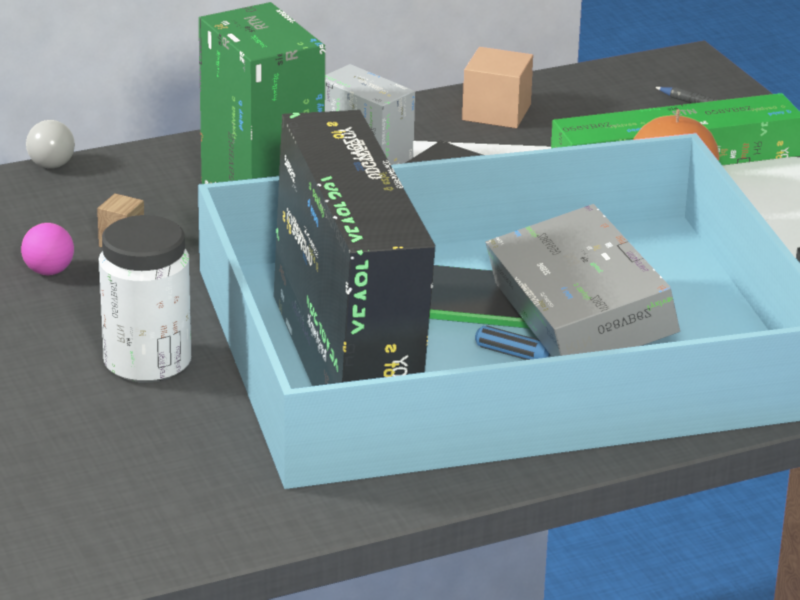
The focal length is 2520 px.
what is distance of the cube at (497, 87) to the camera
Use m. 2.15 m.
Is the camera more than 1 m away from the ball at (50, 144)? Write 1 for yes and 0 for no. 1
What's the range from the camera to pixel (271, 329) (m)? 1.86 m.
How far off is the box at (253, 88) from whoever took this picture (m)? 1.90 m.
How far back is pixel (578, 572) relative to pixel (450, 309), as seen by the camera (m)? 1.24 m.
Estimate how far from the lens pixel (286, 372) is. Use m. 1.81 m.
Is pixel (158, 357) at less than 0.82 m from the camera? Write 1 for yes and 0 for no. 0
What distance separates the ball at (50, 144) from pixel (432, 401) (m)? 0.52 m.
